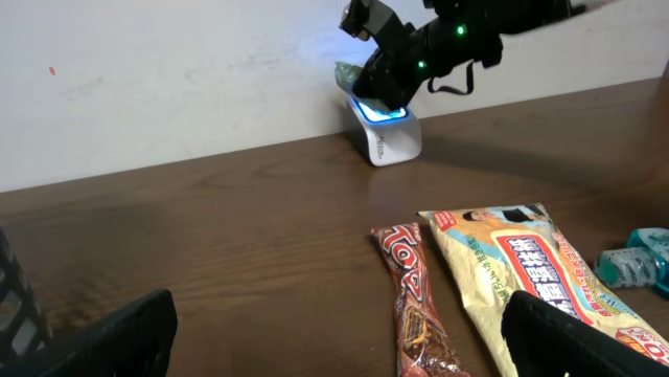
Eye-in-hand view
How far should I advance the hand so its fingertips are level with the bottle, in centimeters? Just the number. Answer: 15.7
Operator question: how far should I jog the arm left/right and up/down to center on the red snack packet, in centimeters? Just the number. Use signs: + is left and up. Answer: (-6.3, -13.4)
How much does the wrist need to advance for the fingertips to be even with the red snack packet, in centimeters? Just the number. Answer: 9.1
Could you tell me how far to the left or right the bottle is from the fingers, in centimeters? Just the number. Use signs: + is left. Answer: -25.2
